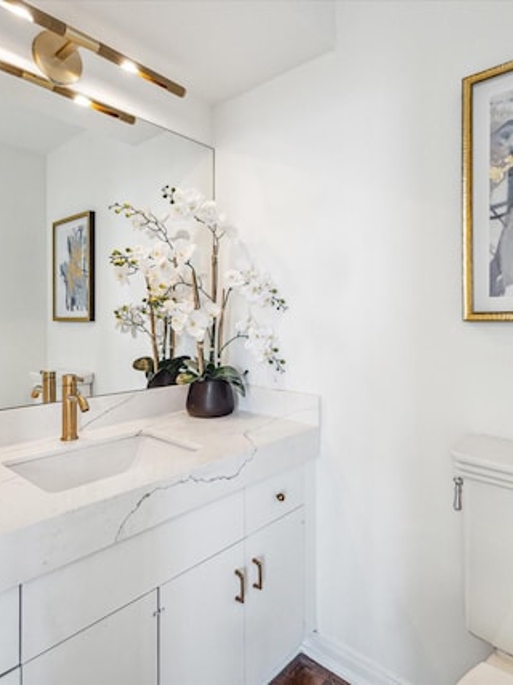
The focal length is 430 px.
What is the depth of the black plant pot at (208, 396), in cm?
161.9
